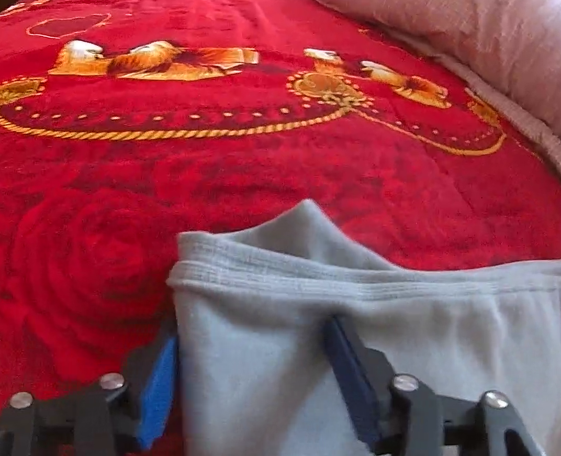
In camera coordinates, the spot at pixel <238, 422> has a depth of 0.088 m.
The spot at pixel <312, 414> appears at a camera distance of 0.097 m.
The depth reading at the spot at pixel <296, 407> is 0.096 m.
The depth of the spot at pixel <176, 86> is 0.223 m.
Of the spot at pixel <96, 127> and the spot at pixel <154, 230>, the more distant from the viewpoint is the spot at pixel <96, 127>.
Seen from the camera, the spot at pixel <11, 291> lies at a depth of 0.097 m.
